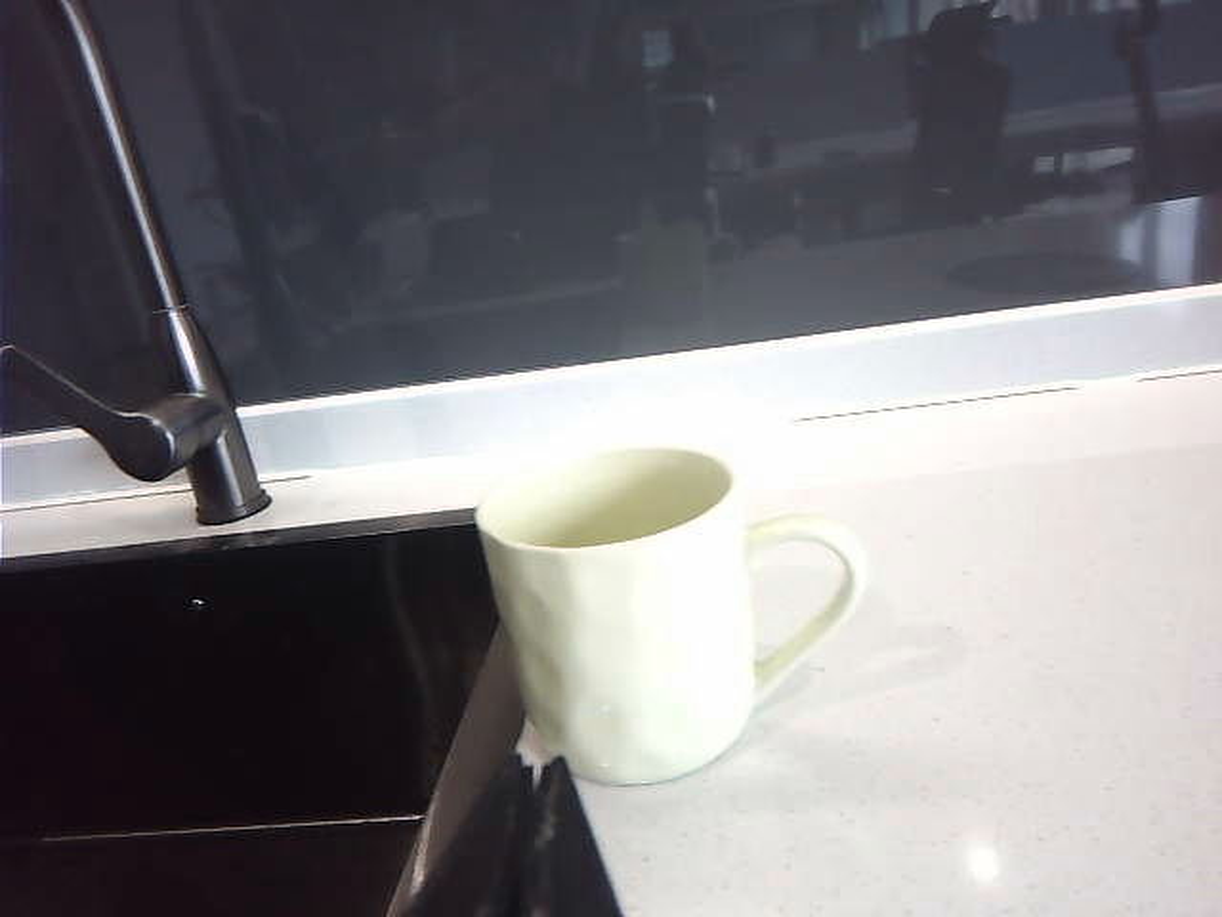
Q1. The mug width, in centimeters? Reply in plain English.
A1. I'd put it at 11.6 cm.

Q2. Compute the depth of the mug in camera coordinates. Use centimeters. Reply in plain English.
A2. Close to 25.8 cm.

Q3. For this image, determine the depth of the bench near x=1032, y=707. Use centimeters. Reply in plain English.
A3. Around 29.7 cm.

